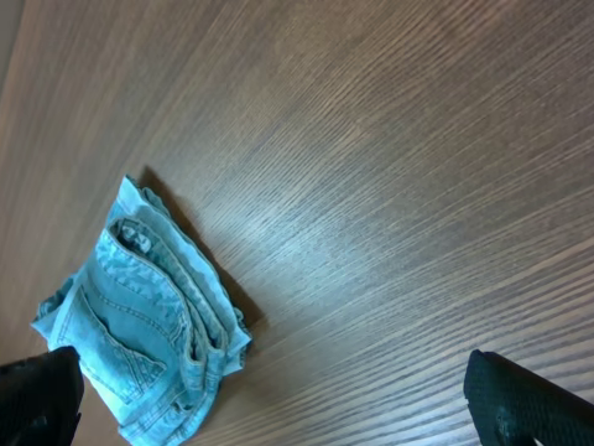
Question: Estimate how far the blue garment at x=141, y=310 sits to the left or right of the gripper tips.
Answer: 13.3 cm to the left

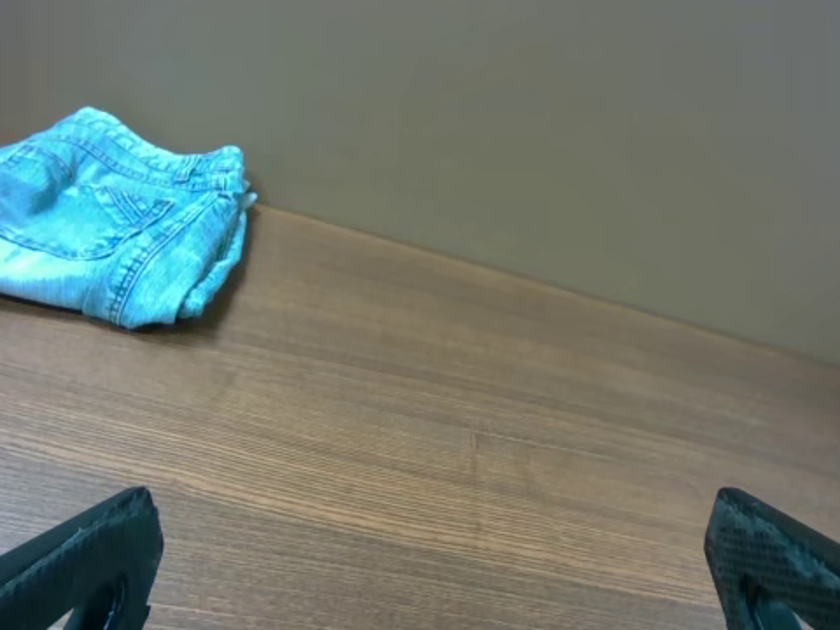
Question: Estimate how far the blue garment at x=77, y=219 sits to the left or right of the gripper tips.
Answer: 27.3 cm to the left

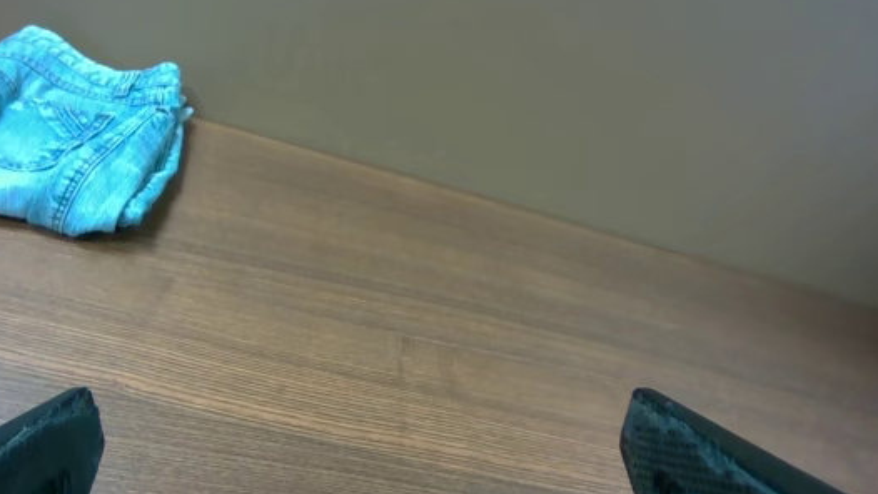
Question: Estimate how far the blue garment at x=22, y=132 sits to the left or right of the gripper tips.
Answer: 27.3 cm to the left

